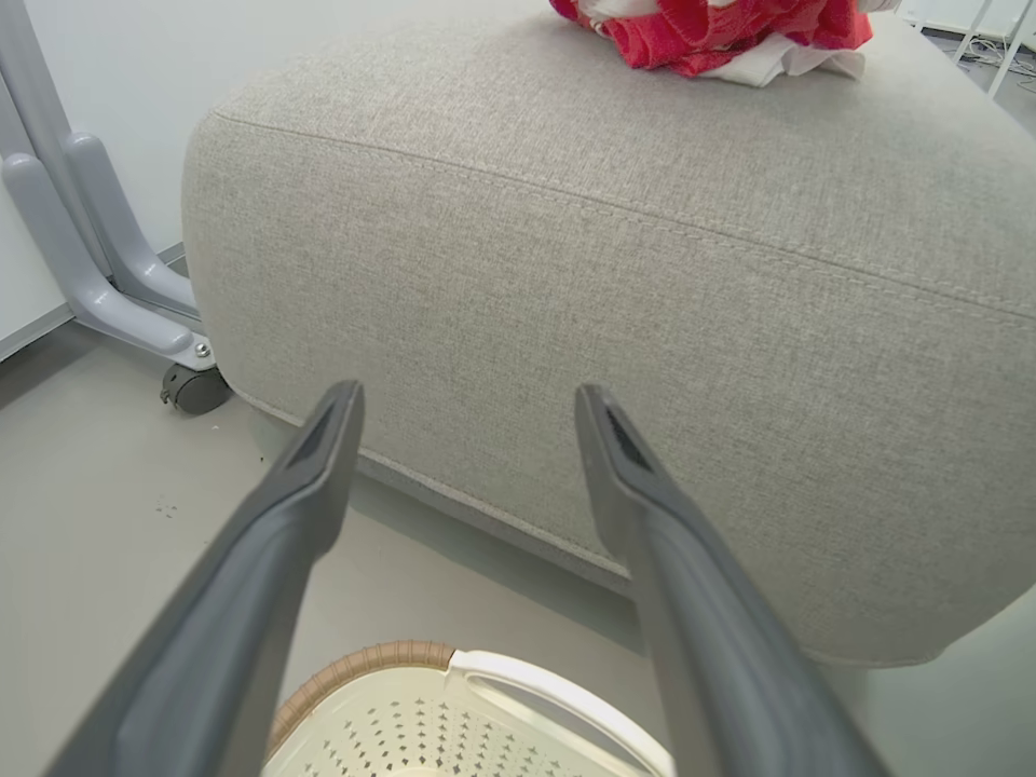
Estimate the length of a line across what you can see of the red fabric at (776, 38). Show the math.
Real size ~ 14.6 cm
Endpoints: (611, 38), (869, 38)
Apparent size = 869 - 611 = 258 px
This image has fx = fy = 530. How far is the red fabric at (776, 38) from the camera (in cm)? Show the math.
Depth = focal length * real size / apparent size = 530 * 14.6 / 258 = 30.0 cm
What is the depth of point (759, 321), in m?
0.218
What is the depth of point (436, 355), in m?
0.292
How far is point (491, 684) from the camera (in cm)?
26.2
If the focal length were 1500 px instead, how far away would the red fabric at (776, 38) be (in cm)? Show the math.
Depth = focal length * real size / apparent size = 1500 * 14.6 / 258 = 84.9 cm
